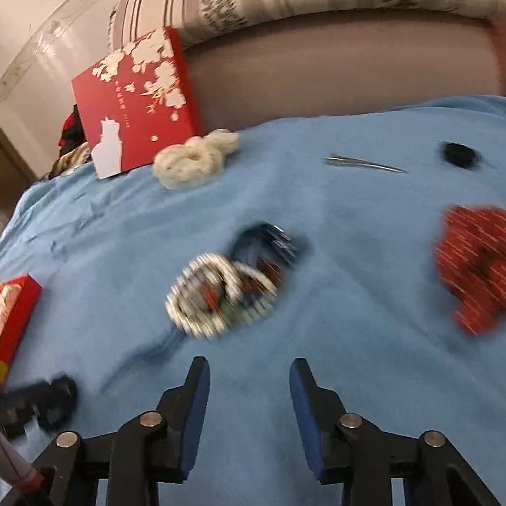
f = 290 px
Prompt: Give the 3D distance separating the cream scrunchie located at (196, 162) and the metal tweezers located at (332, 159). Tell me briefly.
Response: Looks like 0.165 metres.

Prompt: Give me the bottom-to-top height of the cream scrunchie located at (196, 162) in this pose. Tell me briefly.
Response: I'd say 0.031 metres.

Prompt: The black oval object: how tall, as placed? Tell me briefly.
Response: I'd say 0.020 metres.

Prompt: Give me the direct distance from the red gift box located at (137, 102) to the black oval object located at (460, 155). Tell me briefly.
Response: Somewhere around 0.459 metres.

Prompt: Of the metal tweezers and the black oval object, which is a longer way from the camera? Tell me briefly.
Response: The farther one is the metal tweezers.

